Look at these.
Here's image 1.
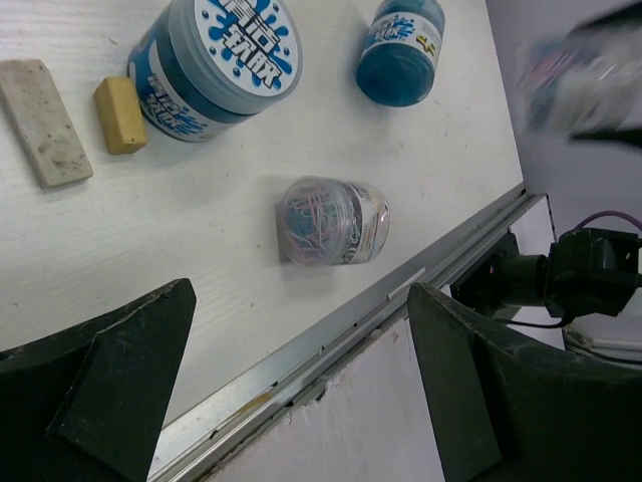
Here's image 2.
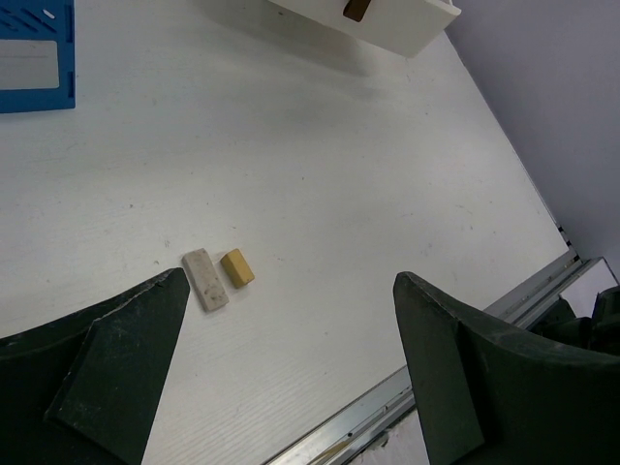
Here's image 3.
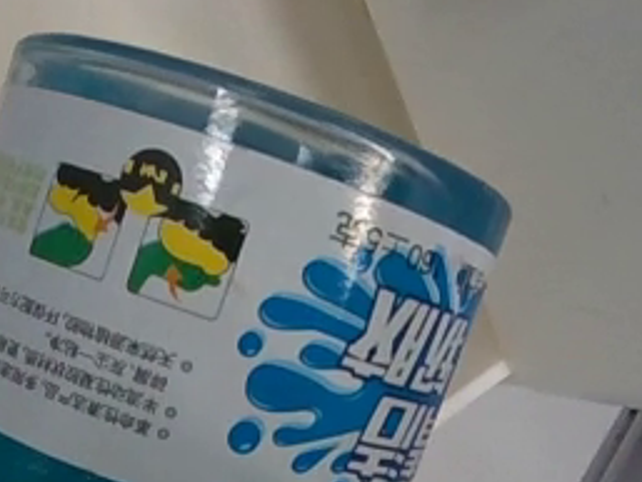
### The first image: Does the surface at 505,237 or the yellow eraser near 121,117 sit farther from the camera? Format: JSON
{"value": "surface at 505,237"}

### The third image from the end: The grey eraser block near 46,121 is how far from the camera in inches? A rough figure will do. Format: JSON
{"value_in": 7}

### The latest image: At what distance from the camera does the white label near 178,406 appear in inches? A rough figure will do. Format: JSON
{"value_in": 4}

